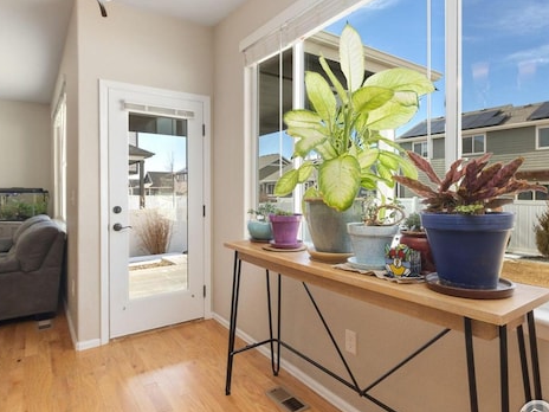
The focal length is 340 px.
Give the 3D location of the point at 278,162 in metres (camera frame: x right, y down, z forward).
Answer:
(0.03, -0.31, 2.48)

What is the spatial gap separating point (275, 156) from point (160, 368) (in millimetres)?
1648

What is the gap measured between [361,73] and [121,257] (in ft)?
7.56

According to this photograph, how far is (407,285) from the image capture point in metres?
1.03

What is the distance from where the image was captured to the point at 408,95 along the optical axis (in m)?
1.25

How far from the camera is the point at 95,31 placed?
263 centimetres

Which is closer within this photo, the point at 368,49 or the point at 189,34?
the point at 368,49

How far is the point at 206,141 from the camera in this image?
3.10 meters

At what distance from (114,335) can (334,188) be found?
2.38 meters

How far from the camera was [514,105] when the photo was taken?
127 centimetres

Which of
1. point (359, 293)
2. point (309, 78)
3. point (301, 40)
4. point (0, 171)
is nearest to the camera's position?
point (359, 293)

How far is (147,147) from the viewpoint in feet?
9.49

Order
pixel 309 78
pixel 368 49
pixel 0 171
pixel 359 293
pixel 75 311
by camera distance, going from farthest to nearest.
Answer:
1. pixel 0 171
2. pixel 75 311
3. pixel 368 49
4. pixel 309 78
5. pixel 359 293

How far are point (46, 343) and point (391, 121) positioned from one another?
117 inches

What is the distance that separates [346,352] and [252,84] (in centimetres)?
202

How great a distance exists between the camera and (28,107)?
579 centimetres

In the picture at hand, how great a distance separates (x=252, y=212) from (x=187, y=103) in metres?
1.47

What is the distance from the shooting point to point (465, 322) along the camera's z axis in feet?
2.88

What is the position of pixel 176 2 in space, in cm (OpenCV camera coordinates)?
(-76, -159, 272)

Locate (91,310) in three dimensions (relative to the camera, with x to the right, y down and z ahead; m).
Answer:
(-1.38, 0.80, 2.64)

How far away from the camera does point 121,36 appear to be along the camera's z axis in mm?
2733

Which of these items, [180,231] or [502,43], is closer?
[502,43]

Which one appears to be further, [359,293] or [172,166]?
[172,166]
